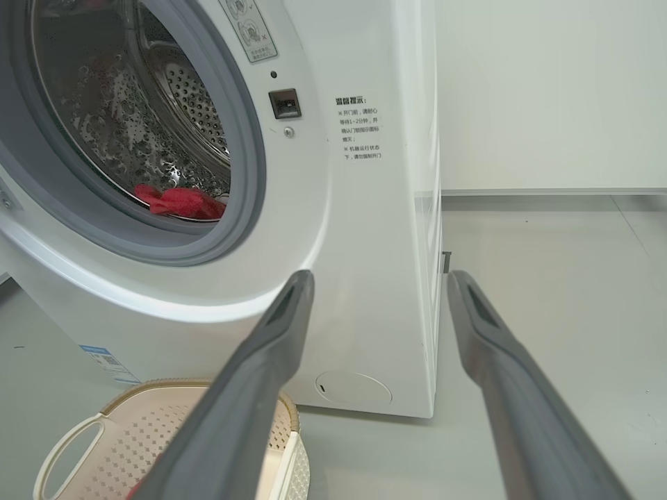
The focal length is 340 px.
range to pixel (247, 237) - 37 cm
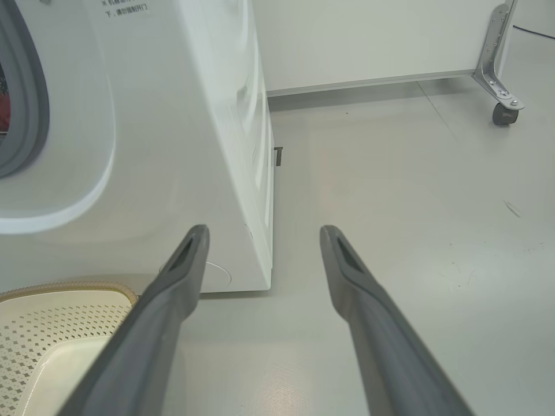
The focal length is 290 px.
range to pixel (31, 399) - 38 cm
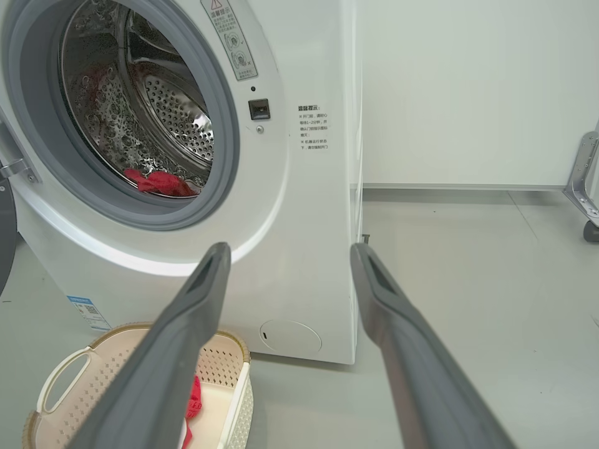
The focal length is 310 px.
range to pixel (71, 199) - 46 cm
